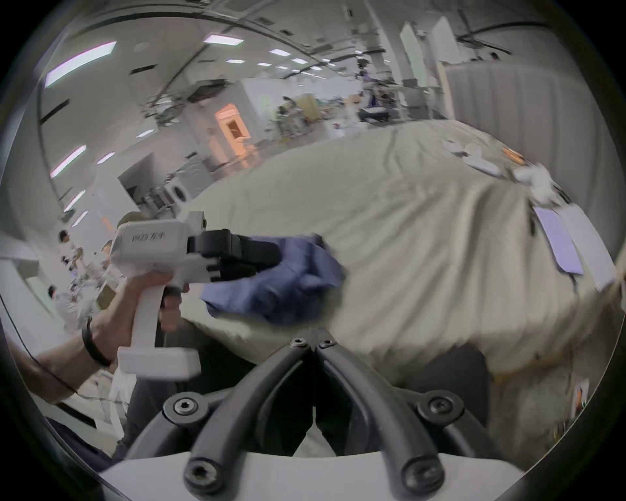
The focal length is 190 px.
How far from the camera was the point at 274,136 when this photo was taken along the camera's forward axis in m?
5.967

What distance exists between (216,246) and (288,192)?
0.437 meters

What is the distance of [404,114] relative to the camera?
2.983m

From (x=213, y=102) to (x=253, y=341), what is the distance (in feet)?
28.744

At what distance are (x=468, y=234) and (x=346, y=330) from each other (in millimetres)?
249

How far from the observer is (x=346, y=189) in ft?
1.504

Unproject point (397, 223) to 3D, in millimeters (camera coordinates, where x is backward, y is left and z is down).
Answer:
(-313, -154, -49)

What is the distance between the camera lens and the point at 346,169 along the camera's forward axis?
552 millimetres

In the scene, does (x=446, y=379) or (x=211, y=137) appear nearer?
(x=446, y=379)

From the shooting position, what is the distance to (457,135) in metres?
0.514

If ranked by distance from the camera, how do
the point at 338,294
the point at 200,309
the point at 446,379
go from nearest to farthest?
the point at 446,379 < the point at 338,294 < the point at 200,309

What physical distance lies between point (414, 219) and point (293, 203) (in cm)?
31.9

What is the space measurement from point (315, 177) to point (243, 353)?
54.1 centimetres

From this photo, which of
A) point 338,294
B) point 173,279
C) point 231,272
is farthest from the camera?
point 338,294

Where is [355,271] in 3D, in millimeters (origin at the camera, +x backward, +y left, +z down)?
(-273, -63, 32)

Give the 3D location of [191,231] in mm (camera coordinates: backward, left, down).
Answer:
(-187, 143, -22)

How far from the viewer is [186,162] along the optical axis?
221.5 cm

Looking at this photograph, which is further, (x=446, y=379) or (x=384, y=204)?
(x=384, y=204)

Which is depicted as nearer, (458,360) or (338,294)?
(458,360)

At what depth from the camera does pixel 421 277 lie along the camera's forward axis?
225 millimetres

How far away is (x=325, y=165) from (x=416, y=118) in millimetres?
3938

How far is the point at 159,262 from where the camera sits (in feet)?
0.520

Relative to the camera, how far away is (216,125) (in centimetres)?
587.5
